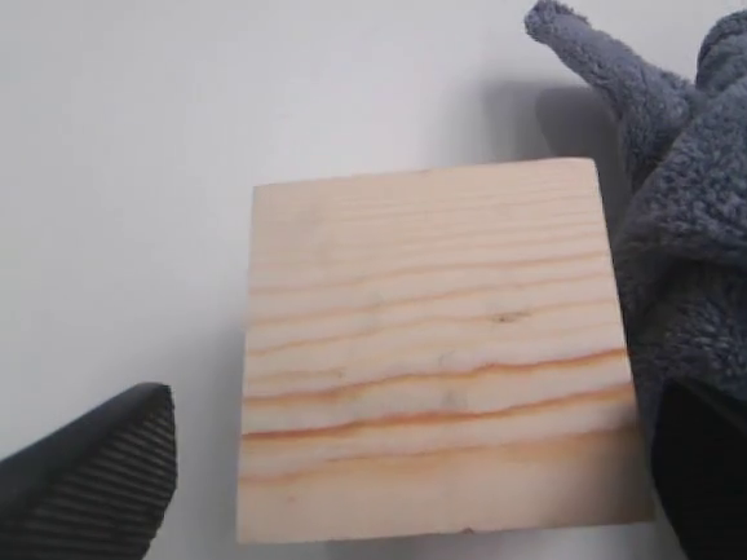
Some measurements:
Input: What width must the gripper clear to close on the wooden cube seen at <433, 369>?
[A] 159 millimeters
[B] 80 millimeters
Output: B
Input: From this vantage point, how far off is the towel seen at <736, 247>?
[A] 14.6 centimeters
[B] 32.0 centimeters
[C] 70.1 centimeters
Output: A
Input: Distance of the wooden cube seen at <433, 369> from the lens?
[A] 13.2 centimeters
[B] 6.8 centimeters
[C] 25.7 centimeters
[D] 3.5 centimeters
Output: A
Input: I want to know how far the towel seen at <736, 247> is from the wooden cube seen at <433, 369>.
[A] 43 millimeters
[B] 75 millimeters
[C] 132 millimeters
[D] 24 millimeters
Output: B
